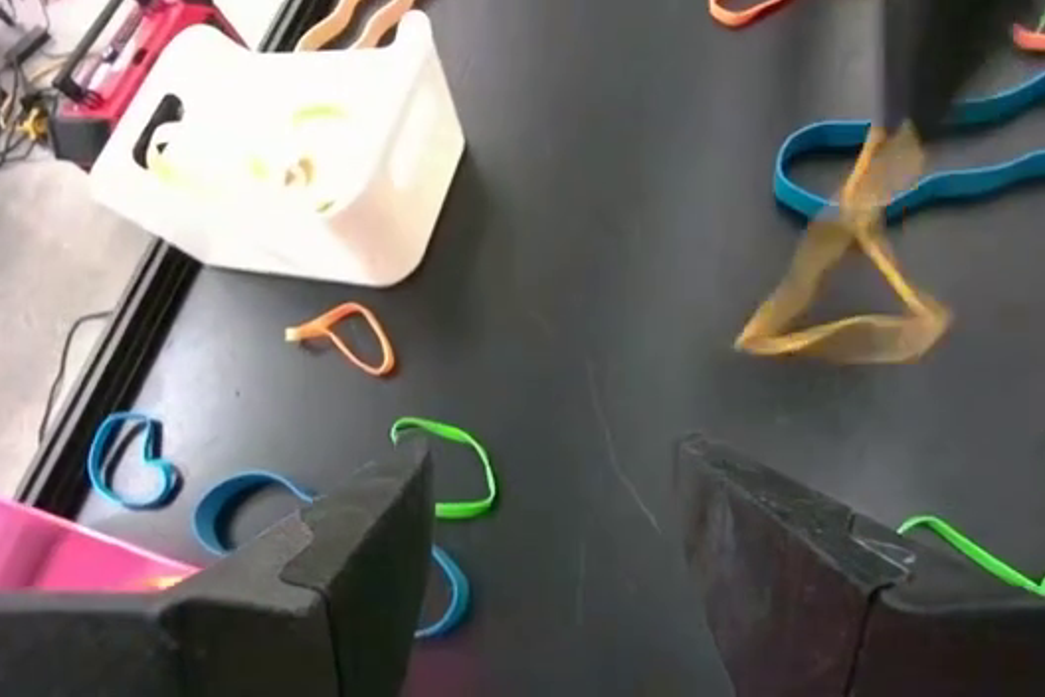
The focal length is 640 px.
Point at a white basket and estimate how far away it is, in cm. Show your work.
Position in the image: (289, 185)
Endpoints: (92, 169), (462, 145)
Span in pixels = √((462 - 92)² + (169 - 145)²) = 371 px
True span ≈ 22.1 cm
Depth = focal length × true span / span in pixels = 640 × 22.1 / 371 = 38.1 cm
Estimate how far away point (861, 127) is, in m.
0.32
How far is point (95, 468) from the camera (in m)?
0.38
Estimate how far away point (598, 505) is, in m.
0.29
